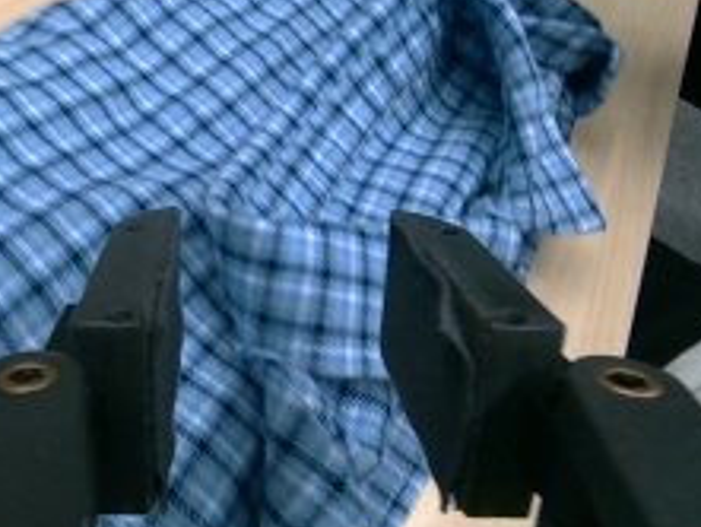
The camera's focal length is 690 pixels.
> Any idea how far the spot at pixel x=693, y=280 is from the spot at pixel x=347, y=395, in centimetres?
Around 25.4 centimetres, point to point.
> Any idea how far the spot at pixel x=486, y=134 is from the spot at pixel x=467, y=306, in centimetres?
Around 16.2 centimetres, point to point.
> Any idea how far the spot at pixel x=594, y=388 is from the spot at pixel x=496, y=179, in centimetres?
Around 15.7 centimetres, point to point.
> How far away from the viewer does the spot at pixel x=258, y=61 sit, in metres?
0.214 metres from the camera.
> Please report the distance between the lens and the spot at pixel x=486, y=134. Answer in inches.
The camera is 9.3 inches from the spot at pixel x=486, y=134.
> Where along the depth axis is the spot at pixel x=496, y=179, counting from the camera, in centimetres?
The camera is 22.6 centimetres from the spot at pixel x=496, y=179.
